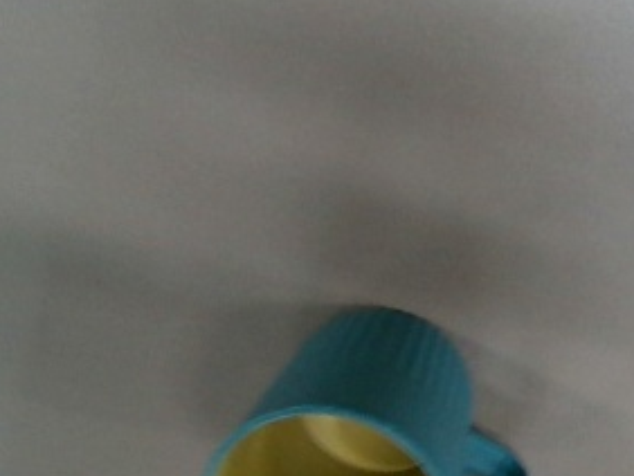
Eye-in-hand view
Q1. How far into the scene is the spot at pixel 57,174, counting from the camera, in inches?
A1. Roughly 15 inches.

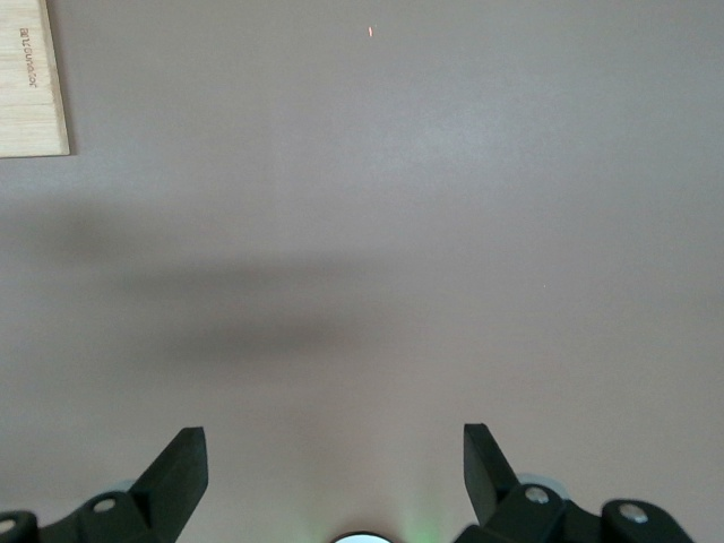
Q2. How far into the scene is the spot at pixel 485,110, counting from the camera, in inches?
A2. Roughly 23 inches.

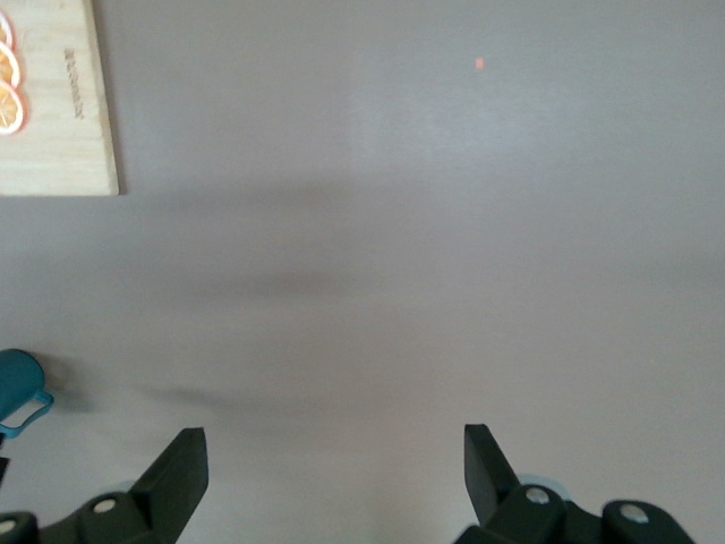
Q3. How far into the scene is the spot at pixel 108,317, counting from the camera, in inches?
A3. Roughly 22 inches.

